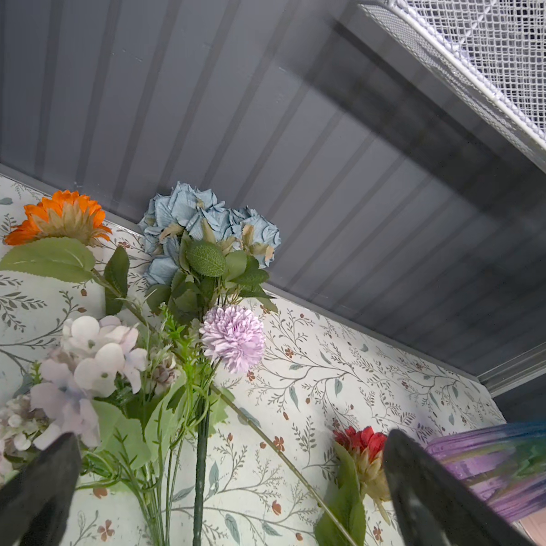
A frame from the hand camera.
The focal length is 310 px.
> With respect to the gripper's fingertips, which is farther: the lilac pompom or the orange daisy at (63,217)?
the orange daisy
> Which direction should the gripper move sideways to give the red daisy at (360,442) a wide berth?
left
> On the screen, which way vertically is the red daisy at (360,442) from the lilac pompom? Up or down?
down
